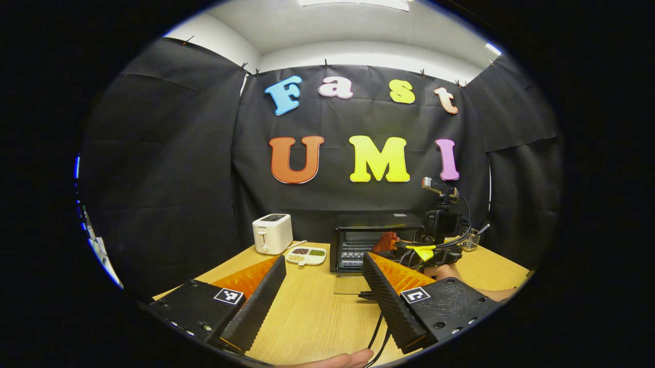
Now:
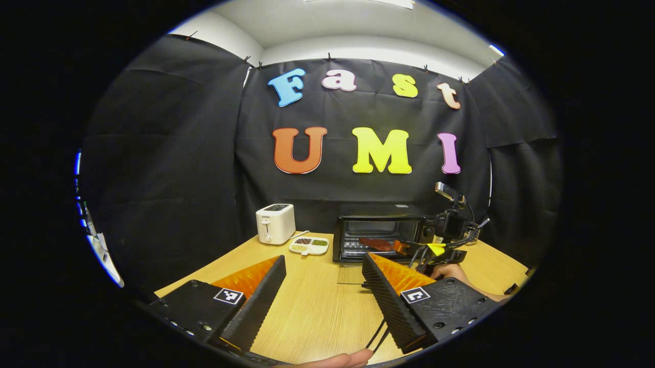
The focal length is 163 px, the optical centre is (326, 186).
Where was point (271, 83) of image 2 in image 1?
[268, 90]
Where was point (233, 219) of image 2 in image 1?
[230, 228]
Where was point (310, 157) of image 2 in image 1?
[307, 166]
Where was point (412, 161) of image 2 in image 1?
[410, 168]
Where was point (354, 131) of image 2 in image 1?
[351, 139]
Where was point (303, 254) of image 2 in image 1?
[300, 264]
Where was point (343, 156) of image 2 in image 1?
[340, 165]
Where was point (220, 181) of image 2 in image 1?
[217, 190]
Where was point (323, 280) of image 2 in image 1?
[320, 290]
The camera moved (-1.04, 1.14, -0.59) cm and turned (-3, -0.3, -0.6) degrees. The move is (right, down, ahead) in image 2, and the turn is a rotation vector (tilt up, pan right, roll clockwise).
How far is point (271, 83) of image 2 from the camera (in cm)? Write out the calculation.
In image 1: (268, 90)
Lens distortion: too large to triangulate
Depth by eye ≈ 84.4 cm
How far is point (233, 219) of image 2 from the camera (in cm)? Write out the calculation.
In image 1: (230, 228)
Lens distortion: too large to triangulate
Depth by eye ≈ 81.0 cm
